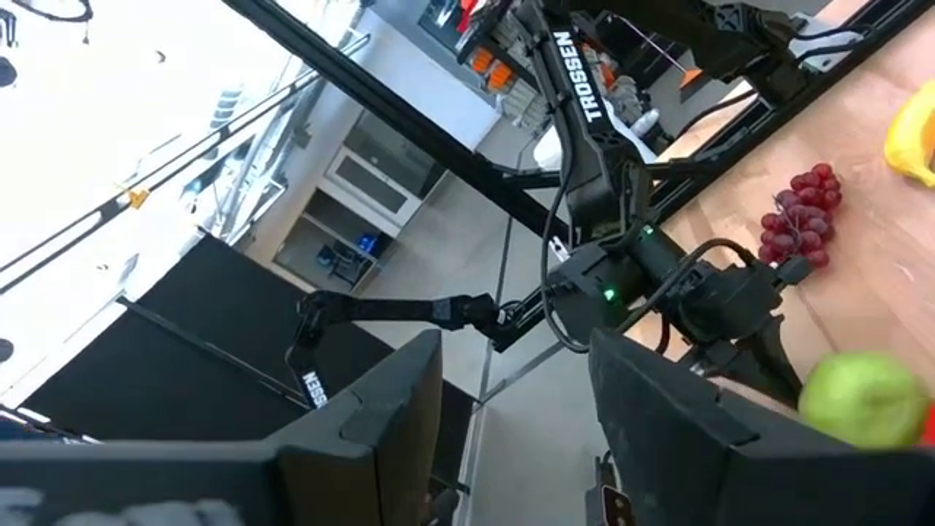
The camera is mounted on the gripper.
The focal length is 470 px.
Operator: Does the TCP fall short of the green pear after 86 mm along its heading?
Robot: yes
Operator: Sideways distance, fingertips to the green pear (mm)?
Robot: right 253
Operator: The green pear relative to the end effector axis, up/down, as seen from the wrist camera (mm)?
Robot: down 138
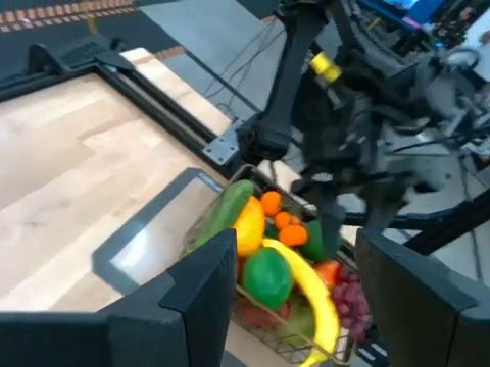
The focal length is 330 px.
Operator: Does the TCP fall short of the cucumber at [229, 205] after 700 mm along its heading?
Robot: no
Operator: Sideways distance, fingertips to the cucumber at [229, 205] (mm)?
Robot: left 64
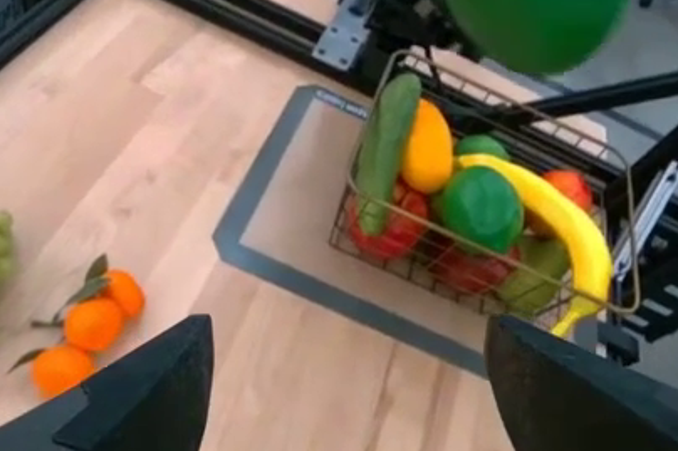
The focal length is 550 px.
Operator: Does the TCP fall short of the cucumber at [386, 131] after 180 mm along its heading?
Robot: yes
Operator: Sideways distance, fingertips to the banana (mm)?
Robot: right 219
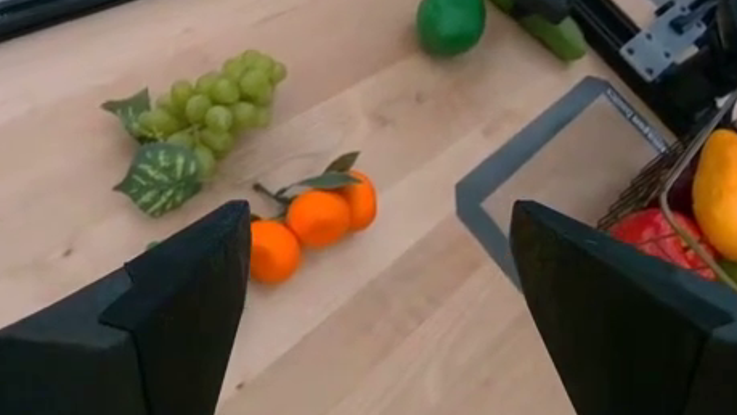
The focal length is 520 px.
Operator: Does the TCP fall short of the mango at [736, 190] after 600 mm along its heading?
Robot: no
Operator: Sideways distance, fingertips to the mango at [736, 190] (mm)?
Robot: right 305
